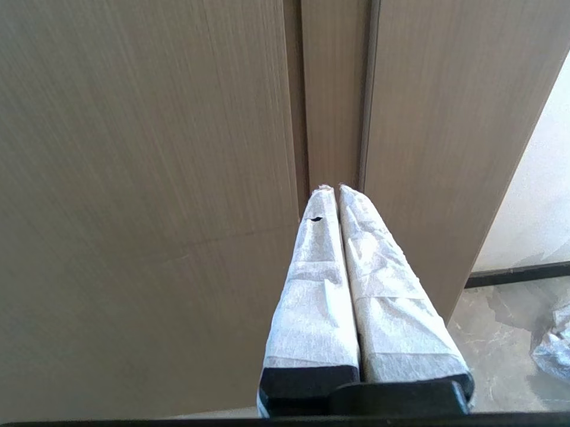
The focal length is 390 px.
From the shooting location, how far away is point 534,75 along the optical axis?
36.0 cm

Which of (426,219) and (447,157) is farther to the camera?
(426,219)

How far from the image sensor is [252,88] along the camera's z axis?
0.977 ft

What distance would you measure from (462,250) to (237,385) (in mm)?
429

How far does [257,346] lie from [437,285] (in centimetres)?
29.4

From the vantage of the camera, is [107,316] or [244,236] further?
[107,316]

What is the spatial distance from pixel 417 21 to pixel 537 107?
0.553 feet

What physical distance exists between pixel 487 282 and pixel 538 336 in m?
0.150

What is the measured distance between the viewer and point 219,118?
31.3 cm

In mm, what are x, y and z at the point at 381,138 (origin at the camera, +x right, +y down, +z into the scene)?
(99, -77, 397)

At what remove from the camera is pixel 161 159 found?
336mm

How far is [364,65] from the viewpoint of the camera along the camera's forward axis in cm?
36.0

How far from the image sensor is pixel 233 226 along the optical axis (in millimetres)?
397

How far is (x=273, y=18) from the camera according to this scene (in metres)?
0.265

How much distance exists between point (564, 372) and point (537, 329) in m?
0.100

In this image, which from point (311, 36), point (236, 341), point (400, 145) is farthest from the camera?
point (236, 341)

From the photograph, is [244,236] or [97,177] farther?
[244,236]

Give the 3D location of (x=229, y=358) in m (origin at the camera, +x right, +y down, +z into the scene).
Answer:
(-0.084, 0.220, 0.590)

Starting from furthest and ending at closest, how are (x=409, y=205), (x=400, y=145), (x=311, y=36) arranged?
(x=409, y=205) → (x=400, y=145) → (x=311, y=36)

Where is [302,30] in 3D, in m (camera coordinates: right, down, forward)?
(0.015, -0.156, 0.334)

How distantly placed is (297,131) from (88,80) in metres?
0.176

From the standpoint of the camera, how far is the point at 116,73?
0.283 meters

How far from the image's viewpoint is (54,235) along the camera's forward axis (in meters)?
0.388
